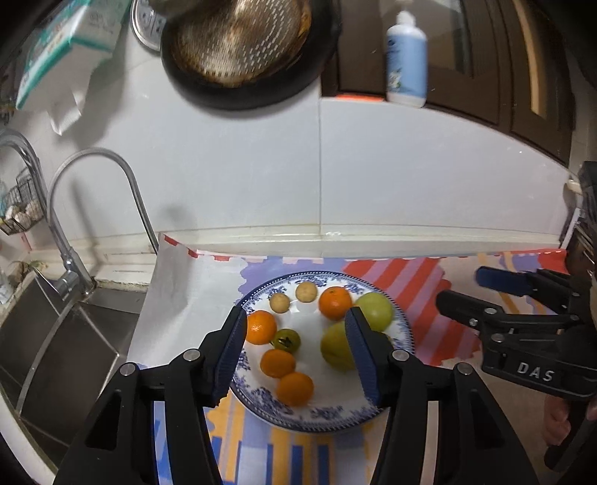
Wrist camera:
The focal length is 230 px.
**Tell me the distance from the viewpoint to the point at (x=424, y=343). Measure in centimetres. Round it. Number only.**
23

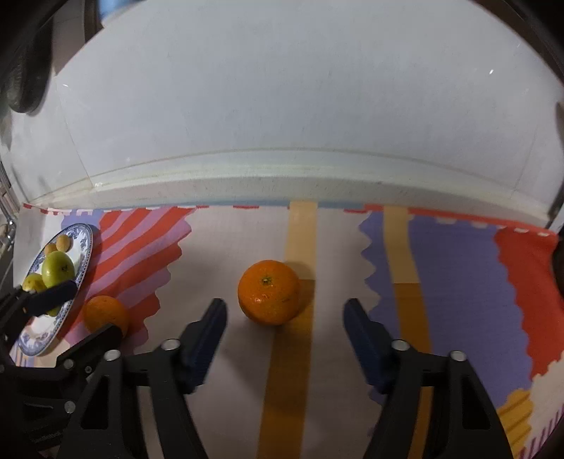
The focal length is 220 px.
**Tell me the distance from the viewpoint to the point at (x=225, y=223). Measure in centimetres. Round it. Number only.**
20

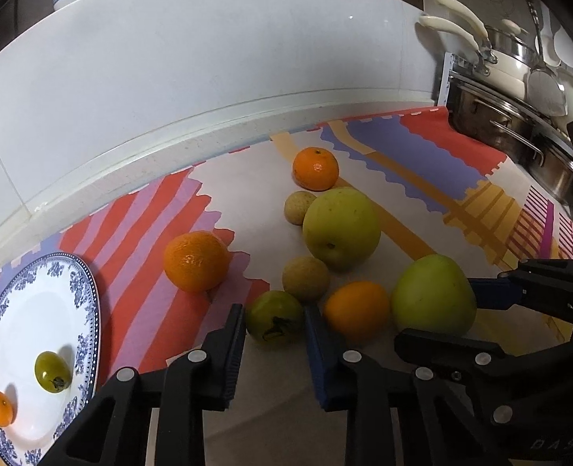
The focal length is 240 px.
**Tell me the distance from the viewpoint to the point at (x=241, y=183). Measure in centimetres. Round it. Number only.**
23

